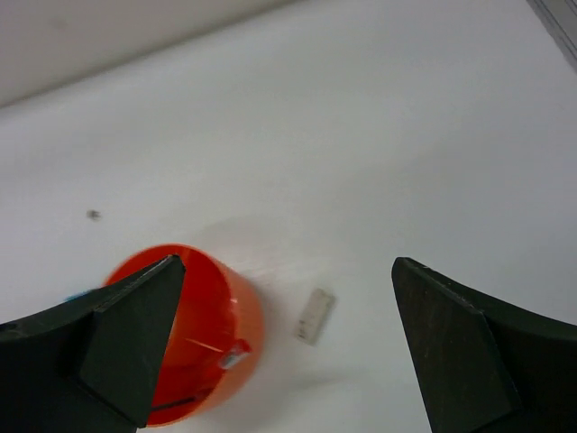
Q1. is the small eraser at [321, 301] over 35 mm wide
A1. No.

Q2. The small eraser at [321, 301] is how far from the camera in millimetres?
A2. Approx. 365 mm.

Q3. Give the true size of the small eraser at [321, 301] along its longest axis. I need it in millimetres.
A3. Approx. 54 mm.

